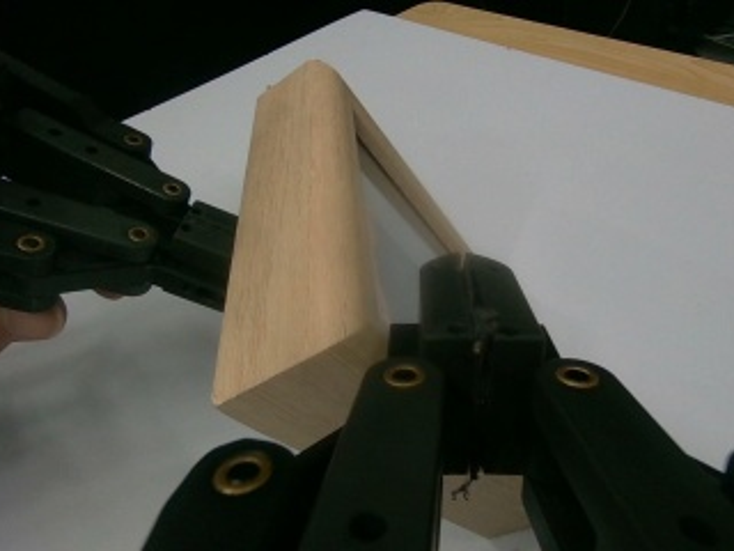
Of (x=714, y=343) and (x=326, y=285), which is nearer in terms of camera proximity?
(x=326, y=285)

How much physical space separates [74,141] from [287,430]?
0.375ft

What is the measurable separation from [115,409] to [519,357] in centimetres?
21.8

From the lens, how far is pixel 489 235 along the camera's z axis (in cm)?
26.4

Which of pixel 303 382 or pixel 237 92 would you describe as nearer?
pixel 303 382

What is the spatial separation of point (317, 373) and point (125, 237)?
79 mm

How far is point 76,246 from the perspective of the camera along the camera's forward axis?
13.0cm

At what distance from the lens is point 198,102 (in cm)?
45.1

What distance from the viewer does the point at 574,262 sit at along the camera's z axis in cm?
23.8

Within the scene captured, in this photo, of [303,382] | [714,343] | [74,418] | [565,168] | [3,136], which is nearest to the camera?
[303,382]

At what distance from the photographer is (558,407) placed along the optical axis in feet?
0.200

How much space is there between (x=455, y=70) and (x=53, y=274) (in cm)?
35.8

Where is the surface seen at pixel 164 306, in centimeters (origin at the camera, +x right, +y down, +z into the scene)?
(-10.7, 1.7, 27.6)

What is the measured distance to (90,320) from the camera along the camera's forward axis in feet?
0.918

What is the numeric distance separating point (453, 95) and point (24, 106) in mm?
293

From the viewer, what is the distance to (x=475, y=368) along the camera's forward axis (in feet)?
0.237

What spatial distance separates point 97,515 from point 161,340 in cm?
8.3

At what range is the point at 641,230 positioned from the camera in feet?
0.800

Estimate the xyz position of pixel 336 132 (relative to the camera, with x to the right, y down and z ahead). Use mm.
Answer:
(-8, -37, 130)

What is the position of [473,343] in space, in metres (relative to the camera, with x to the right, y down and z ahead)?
(0.016, 0.010, 0.071)

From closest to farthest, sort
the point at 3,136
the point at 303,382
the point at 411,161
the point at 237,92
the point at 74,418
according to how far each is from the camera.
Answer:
the point at 303,382 < the point at 3,136 < the point at 74,418 < the point at 411,161 < the point at 237,92

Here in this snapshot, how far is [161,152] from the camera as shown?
0.399m

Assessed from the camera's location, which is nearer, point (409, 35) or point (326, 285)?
point (326, 285)
